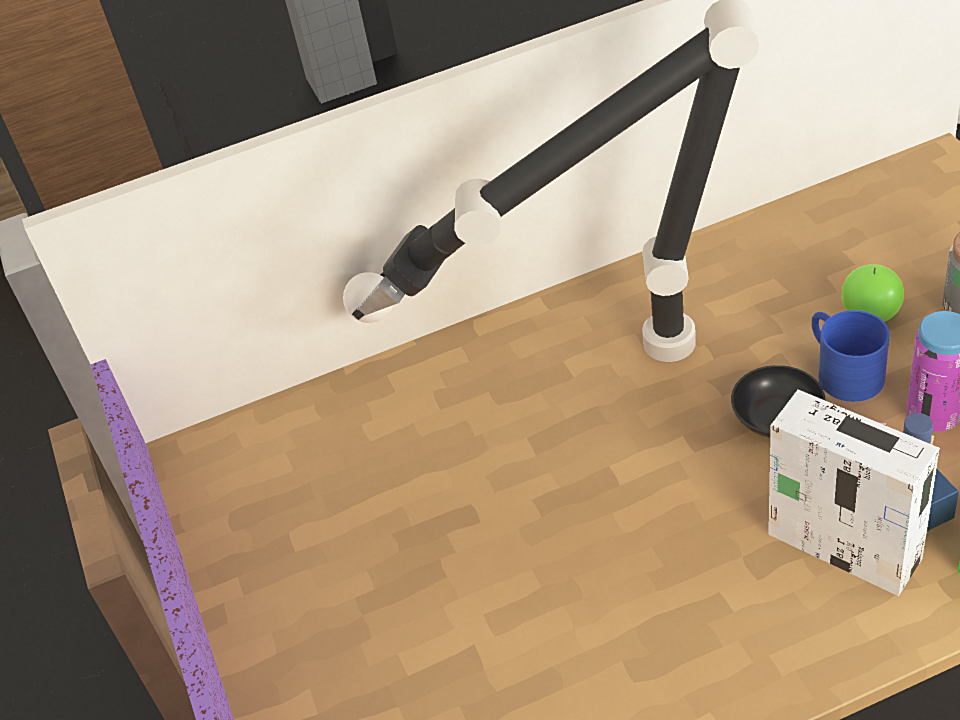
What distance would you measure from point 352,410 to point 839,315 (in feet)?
2.145

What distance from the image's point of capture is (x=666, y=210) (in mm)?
1724

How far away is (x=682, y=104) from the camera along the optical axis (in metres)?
1.889

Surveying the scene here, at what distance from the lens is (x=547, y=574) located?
167.2 centimetres

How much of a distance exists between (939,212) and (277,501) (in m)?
1.023

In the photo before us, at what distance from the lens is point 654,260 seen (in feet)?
5.822

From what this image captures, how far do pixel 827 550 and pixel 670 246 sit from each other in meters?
0.419

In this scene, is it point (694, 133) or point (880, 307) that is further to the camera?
point (880, 307)

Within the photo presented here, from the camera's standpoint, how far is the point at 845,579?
1612 millimetres

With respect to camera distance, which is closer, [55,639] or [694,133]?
[694,133]

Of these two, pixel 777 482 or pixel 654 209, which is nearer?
pixel 777 482

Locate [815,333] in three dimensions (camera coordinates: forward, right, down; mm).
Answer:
(1840, 441, -35)

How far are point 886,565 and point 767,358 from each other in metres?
0.387

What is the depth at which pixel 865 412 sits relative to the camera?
1778mm

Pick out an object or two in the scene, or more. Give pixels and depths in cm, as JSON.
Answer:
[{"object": "box", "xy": [850, 490], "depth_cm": 151.4}, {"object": "mug", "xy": [852, 341], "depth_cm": 182.7}]

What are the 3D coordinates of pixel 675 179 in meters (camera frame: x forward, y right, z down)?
(1.689, 0.236, -0.217)

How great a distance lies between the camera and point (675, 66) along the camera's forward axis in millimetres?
1550

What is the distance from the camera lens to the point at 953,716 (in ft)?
7.908
